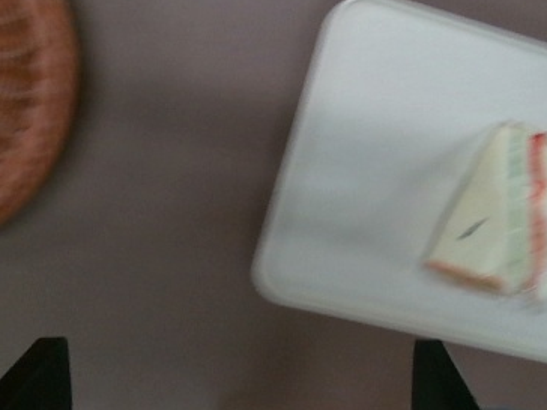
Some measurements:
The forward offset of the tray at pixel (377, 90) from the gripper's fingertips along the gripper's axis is thirty-one centimetres.
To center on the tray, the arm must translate right.
